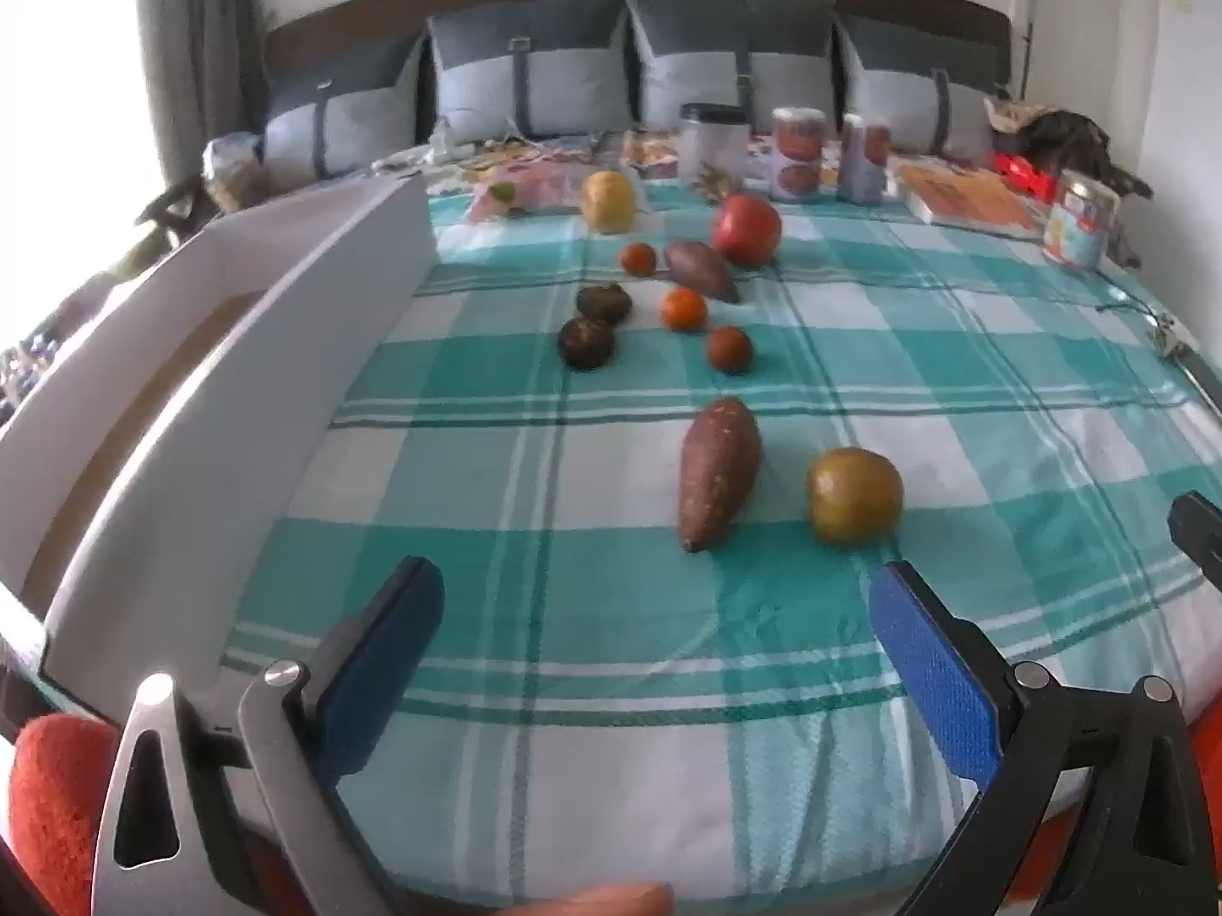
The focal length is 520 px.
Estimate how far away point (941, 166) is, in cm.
116.2
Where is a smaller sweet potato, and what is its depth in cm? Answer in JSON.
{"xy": [699, 268], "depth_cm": 40.4}
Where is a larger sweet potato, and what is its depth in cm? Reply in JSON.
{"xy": [723, 447], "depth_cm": 24.2}
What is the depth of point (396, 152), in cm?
119.6
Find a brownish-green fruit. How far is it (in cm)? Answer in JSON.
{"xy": [854, 486], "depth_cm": 21.4}
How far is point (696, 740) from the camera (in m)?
0.171
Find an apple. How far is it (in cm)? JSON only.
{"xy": [746, 230], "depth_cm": 41.9}
